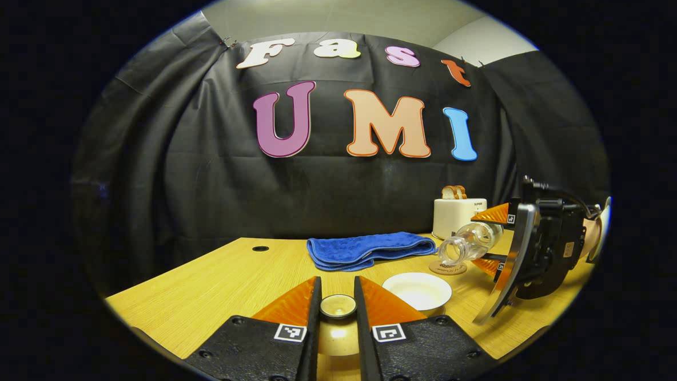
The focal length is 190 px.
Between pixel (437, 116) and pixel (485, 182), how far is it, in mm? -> about 420 mm
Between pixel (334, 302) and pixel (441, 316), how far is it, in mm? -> about 72 mm
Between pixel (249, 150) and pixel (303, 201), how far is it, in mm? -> about 312 mm
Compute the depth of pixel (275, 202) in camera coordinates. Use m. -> about 0.660 m
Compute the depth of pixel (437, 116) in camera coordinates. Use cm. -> about 68.5 cm
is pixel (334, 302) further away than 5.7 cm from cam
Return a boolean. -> true
